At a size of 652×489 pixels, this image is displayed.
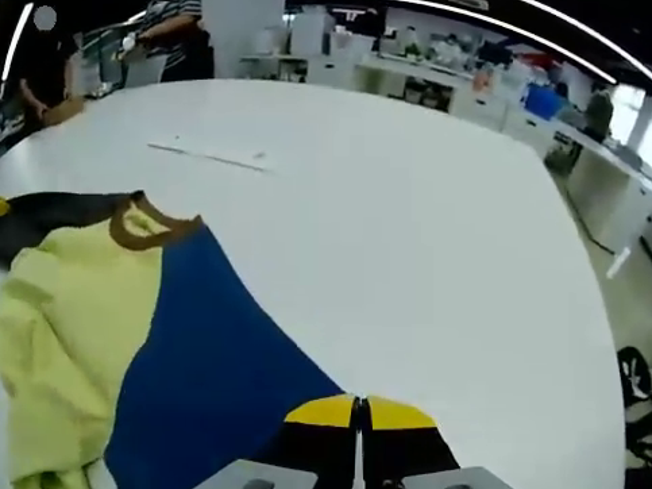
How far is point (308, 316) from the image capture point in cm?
19.0

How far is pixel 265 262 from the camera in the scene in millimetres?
226

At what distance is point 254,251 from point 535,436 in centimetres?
25.4

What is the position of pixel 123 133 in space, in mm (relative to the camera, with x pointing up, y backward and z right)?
(255, -490, -459)

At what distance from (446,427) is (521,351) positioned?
8.8cm

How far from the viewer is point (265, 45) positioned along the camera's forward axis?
2.101 meters

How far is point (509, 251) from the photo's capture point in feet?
0.825

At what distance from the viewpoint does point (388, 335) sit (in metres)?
0.178

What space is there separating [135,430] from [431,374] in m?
0.186

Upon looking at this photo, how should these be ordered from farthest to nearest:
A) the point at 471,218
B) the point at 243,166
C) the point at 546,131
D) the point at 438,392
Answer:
the point at 546,131 > the point at 243,166 > the point at 471,218 > the point at 438,392

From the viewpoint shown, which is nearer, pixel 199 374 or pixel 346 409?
pixel 346 409

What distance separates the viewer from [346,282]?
0.210 metres

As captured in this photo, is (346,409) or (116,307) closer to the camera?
(346,409)

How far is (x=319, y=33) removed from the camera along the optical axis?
188.6cm

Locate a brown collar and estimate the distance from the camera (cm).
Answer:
[143,228], 24.7 cm

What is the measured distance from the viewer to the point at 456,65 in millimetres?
3734

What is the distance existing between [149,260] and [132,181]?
0.609 ft

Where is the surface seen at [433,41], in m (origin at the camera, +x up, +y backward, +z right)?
(3.510, -3.721, 1.708)
